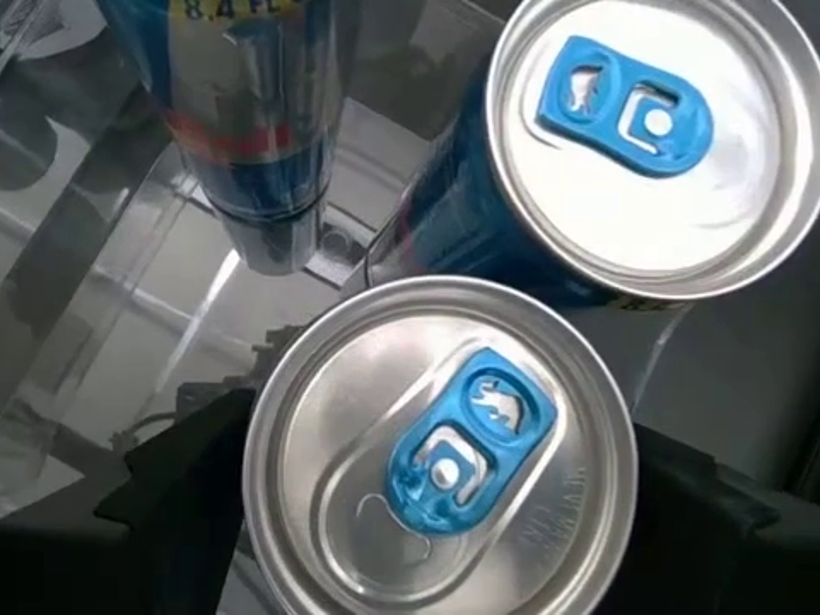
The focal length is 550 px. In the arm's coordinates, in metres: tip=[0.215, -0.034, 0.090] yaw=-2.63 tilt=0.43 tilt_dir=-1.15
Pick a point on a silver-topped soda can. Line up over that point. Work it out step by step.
Silver-topped soda can: at (441, 460)
Spot straight below the gripper: (398, 405)
Offset right in the image ≈ 0.000 m
Offset up in the image ≈ -0.004 m
Image right, in the arm's axes = (cos(yaw), sin(yaw)) = (cos(-2.63), sin(-2.63)) = (-0.872, -0.490)
Image up, in the arm's axes = (-sin(yaw), cos(yaw)) = (0.490, -0.872)
Move = offset right × image right + offset up × image up = 0.000 × (-0.872, -0.490) + (-0.004) × (0.490, -0.872) = (-0.002, 0.003) m
Target = tip + move = (0.215, -0.034) + (-0.002, 0.003) = (0.213, -0.031) m
Length of the move = √((-0.002)² + 0.003²) = 0.004 m
Lined up already (within 0.02 m)? 0.004 < 0.02, so yes
